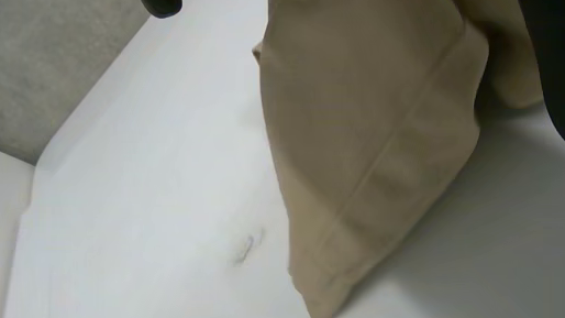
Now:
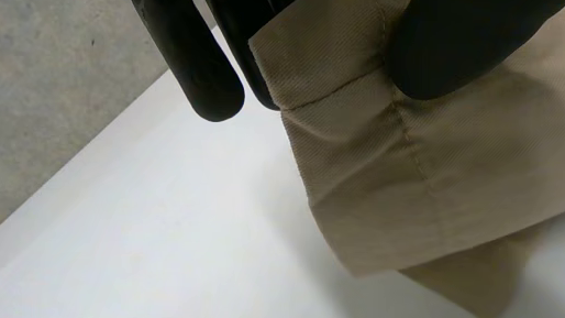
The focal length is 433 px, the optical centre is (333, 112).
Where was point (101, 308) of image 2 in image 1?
[166, 144]
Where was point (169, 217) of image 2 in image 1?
[212, 71]
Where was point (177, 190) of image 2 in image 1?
[215, 52]
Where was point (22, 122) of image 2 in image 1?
[64, 29]
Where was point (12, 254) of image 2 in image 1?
[80, 137]
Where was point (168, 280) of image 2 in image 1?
[219, 109]
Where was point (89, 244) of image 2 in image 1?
[145, 110]
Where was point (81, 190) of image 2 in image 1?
[129, 79]
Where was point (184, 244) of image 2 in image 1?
[228, 84]
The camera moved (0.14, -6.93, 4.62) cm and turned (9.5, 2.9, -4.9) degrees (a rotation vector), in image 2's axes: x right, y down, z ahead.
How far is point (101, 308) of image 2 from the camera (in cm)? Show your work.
In image 1: (166, 144)
Lens distortion: small
Without the rotation = (166, 144) rotated by (-9.5, -2.9, 4.9) degrees = (130, 203)
Shift in y = 203 - 308 = -105 px
Pixels from centre = 203 - 112 = 91 px
Depth = (focal length * move down - pixels from centre * move ahead) / shift = (433 * (-6.93) - 91 * 4.62) / (-105) = (-3000.69 - 420.42) / (-105) = -3421.11 / (-105) = 32.6 cm
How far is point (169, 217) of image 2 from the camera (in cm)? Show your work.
In image 1: (212, 71)
Lens distortion: small
Without the rotation = (212, 71) rotated by (-9.5, -2.9, 4.9) degrees = (189, 132)
Shift in y = 132 - 217 = -85 px
Pixels from centre = 132 - 112 = 20 px
Depth = (focal length * move down - pixels from centre * move ahead) / shift = (433 * (-6.93) - 20 * 4.62) / (-85) = (-3000.69 - 92.4) / (-85) = -3093.09 / (-85) = 36.4 cm
